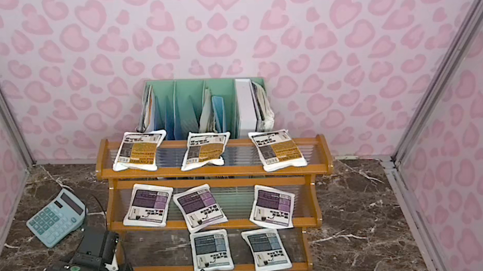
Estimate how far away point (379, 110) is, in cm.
114.1
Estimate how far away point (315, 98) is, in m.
1.114
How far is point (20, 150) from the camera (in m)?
1.213
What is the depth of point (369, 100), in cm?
111.8
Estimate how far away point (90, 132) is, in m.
1.188
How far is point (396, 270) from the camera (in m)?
0.987
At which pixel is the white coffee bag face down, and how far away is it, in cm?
(139, 150), 81.9 cm
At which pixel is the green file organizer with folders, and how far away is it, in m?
(240, 108), 0.980 m
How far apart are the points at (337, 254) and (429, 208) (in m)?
0.363
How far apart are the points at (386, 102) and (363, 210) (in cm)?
32.1
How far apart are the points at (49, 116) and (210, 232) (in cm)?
59.4
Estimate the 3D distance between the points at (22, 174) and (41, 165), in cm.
7.1
